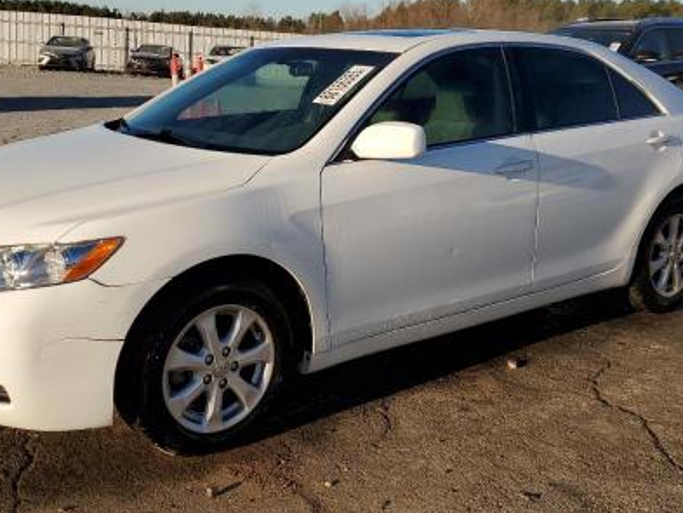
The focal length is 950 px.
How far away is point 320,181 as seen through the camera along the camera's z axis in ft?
12.0

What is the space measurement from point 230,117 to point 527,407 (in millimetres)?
1816

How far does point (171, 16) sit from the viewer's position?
61146 millimetres

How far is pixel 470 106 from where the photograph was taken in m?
4.33

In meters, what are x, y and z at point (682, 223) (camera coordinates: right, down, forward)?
(1.89, -0.19, 5.41)

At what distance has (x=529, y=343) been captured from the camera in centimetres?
498

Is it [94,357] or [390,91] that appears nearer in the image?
[94,357]

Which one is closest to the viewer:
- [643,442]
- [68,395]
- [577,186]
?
[68,395]

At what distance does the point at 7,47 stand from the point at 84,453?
1510 inches

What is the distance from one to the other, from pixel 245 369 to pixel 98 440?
0.65m

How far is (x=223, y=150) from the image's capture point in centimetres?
381

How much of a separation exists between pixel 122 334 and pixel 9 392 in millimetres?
407

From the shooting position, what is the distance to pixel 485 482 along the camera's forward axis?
11.3 ft

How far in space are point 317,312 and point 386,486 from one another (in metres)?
0.70

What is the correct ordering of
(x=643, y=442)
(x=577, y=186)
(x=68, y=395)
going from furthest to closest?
1. (x=577, y=186)
2. (x=643, y=442)
3. (x=68, y=395)

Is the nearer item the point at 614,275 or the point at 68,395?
the point at 68,395

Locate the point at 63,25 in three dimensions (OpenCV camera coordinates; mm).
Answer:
(-11736, -9756, 39089)

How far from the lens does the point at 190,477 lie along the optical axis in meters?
3.40

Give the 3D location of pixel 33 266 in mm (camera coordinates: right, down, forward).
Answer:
(-1016, 35, 3093)

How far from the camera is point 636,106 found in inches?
202

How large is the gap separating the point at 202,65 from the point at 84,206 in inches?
529

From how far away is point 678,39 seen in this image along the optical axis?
12204 mm
